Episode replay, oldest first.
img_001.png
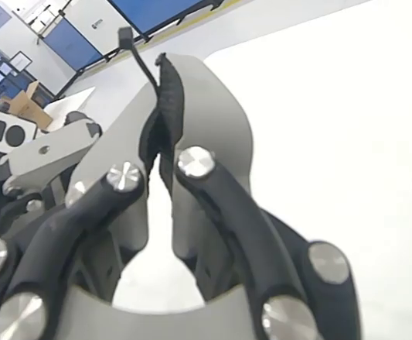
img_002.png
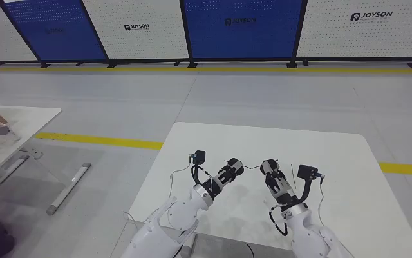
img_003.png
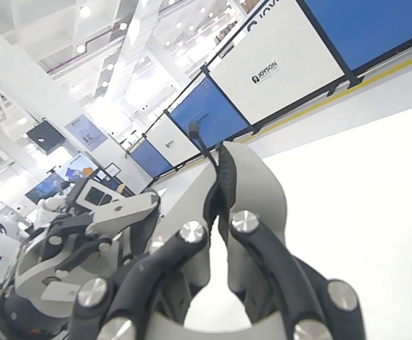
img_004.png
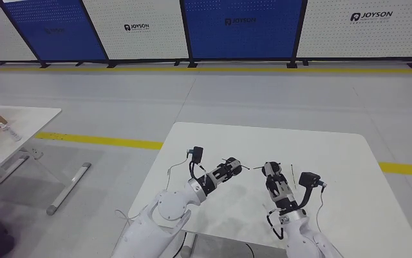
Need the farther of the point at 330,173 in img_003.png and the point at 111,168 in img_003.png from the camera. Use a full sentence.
Out of the point at 330,173 in img_003.png and the point at 111,168 in img_003.png, the one further from the camera is the point at 111,168 in img_003.png.
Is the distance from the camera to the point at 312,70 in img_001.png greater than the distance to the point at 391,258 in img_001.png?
Yes
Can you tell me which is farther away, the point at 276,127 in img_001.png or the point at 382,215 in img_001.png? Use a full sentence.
Ranking the point at 276,127 in img_001.png and the point at 382,215 in img_001.png by depth, the farther comes out as the point at 276,127 in img_001.png.
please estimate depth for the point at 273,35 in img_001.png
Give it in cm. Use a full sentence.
Along the camera's viewing axis, the point at 273,35 in img_001.png is 57.9 cm out.
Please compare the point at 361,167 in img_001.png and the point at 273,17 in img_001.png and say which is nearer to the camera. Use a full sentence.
Looking at the point at 361,167 in img_001.png and the point at 273,17 in img_001.png, what sits nearer the lens is the point at 361,167 in img_001.png.
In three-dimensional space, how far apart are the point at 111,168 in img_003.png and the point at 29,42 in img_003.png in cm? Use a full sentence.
The Euclidean distance from the point at 111,168 in img_003.png to the point at 29,42 in img_003.png measures 384.2 cm.
